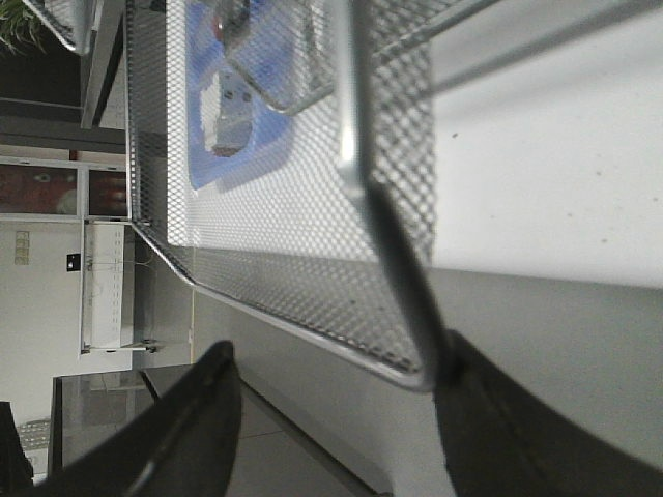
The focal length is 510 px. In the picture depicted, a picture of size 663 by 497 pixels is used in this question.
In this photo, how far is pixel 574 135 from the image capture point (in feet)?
0.620

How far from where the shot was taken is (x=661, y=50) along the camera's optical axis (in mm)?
162

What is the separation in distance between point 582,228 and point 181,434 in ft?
0.528

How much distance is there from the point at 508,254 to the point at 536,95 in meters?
0.065

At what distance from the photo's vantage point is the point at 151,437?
76mm

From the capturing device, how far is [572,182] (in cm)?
19.0

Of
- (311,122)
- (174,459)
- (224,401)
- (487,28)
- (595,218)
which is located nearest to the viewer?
(174,459)

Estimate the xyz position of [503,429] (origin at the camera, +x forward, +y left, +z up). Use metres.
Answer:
(0.074, -0.025, -0.028)

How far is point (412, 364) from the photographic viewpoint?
0.373 feet

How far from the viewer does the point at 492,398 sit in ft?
0.272

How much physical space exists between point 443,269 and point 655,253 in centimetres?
12.5

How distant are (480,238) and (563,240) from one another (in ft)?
0.140

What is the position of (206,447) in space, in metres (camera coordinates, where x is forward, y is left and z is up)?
(0.089, 0.021, -0.037)

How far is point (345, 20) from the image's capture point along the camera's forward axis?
0.296 feet

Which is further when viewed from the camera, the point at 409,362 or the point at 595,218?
the point at 595,218

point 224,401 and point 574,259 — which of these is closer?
point 224,401

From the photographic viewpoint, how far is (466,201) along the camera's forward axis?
0.783 feet

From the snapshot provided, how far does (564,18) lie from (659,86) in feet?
0.159

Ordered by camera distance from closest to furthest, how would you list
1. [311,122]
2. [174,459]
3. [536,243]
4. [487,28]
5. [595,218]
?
[174,459] < [595,218] < [536,243] < [487,28] < [311,122]

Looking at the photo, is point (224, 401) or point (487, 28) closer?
point (224, 401)

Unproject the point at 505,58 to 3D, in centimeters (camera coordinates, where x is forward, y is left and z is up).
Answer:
(21.8, -7.5, 7.5)

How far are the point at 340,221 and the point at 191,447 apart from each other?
0.888 feet

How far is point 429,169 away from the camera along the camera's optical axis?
0.862 feet
